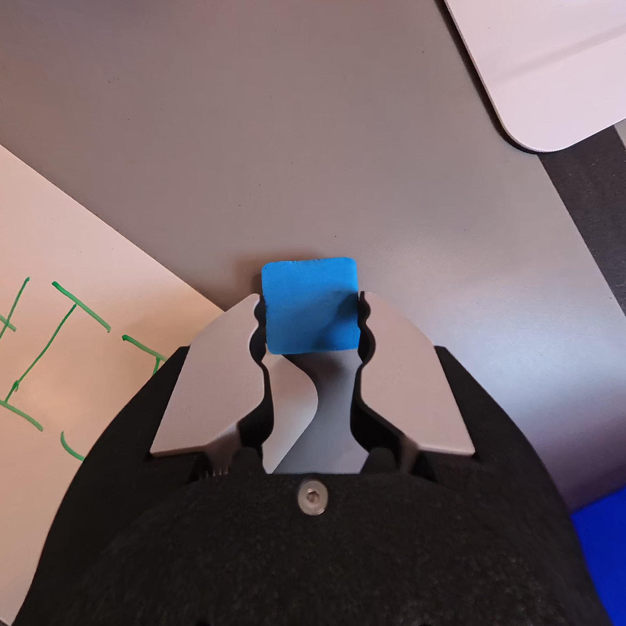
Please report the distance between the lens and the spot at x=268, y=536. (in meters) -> 0.045 metres
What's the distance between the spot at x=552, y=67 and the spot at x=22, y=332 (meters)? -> 0.345 metres
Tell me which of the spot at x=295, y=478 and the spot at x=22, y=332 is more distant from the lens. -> The spot at x=22, y=332
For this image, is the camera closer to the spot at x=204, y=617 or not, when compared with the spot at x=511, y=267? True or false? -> True
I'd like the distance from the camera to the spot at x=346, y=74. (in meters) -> 0.154 metres
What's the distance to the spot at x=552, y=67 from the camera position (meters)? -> 0.151 metres
